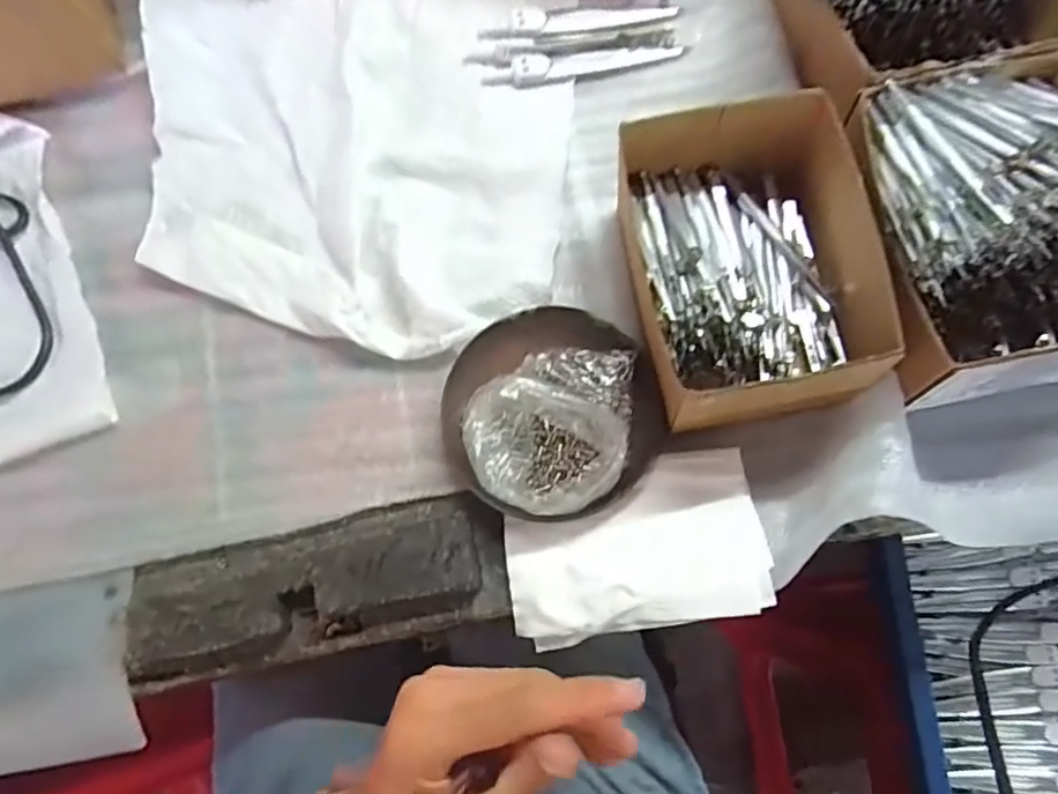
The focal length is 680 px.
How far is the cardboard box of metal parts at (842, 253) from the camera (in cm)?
36.4
